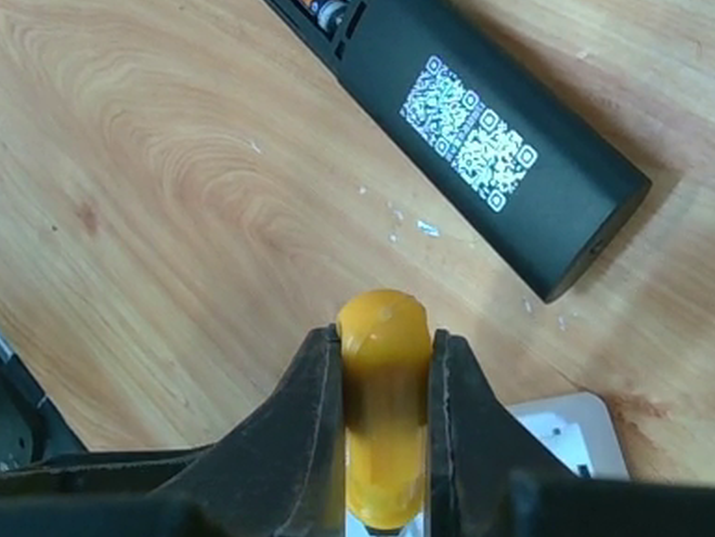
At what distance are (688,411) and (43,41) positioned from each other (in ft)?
1.063

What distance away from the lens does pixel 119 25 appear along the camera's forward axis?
326 millimetres

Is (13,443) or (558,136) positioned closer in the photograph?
(558,136)

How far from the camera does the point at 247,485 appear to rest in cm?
7.9

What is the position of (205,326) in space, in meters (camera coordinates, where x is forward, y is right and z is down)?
(0.316, -0.059, 0.023)

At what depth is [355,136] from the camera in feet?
0.800

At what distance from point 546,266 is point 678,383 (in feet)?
0.135

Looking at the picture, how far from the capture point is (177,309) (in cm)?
32.7

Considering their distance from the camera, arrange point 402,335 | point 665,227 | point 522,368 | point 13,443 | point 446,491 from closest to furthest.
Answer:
point 446,491, point 402,335, point 665,227, point 522,368, point 13,443

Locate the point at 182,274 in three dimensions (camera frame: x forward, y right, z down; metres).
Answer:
(0.320, -0.069, 0.002)

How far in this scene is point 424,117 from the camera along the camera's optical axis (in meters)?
0.205

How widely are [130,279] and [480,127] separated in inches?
8.10

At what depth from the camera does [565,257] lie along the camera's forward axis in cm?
18.3

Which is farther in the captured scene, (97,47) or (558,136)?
(97,47)

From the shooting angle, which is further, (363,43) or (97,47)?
(97,47)

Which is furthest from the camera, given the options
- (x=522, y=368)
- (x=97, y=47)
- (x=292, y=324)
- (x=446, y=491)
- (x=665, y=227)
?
(x=97, y=47)

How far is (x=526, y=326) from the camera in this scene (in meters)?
0.211

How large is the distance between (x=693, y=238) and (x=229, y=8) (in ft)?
0.579

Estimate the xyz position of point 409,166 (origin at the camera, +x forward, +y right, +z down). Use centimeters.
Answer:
(23.1, 1.5, -3.0)

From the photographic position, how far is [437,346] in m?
0.130

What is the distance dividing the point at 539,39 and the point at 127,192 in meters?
0.205

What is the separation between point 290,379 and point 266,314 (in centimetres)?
17.3

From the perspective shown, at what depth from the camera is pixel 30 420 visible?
0.428 metres
